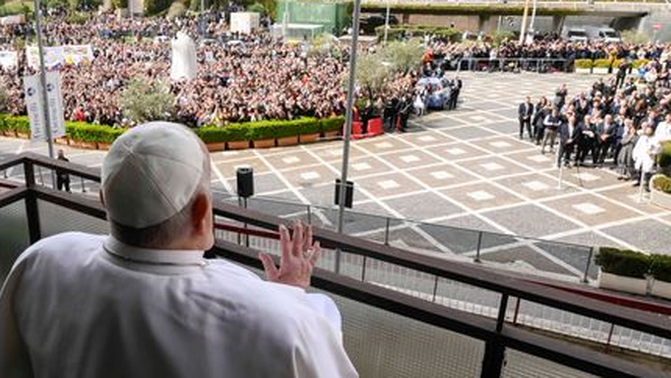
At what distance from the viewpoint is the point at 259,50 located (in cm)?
3471

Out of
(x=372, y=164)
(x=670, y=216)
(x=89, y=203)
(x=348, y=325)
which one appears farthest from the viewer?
(x=372, y=164)

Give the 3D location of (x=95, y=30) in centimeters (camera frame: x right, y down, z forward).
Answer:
(-2010, -1331, 4646)

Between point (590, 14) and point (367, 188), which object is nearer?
point (367, 188)

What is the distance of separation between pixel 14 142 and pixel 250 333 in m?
23.9

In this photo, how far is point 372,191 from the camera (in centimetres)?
1493

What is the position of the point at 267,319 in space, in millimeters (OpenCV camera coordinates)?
(-137, 258, 1150)

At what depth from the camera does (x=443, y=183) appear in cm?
1551

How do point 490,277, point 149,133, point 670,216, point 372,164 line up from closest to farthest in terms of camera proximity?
point 149,133, point 490,277, point 670,216, point 372,164

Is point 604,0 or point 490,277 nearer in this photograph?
point 490,277

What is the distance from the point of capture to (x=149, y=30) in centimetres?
4959

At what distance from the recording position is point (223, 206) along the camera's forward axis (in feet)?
8.34

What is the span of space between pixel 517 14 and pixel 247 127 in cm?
4374

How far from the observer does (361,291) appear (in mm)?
2255

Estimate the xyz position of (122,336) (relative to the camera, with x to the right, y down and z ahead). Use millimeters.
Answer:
(-439, 301, 1179)

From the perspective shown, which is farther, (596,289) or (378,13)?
(378,13)

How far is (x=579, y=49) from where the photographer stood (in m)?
35.6

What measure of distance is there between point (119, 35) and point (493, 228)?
43.3 metres

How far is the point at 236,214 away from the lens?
2503mm

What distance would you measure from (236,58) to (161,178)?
104 ft

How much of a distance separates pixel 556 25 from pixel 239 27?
31.9 metres

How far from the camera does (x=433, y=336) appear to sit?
229 cm

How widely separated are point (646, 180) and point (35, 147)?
64.6ft
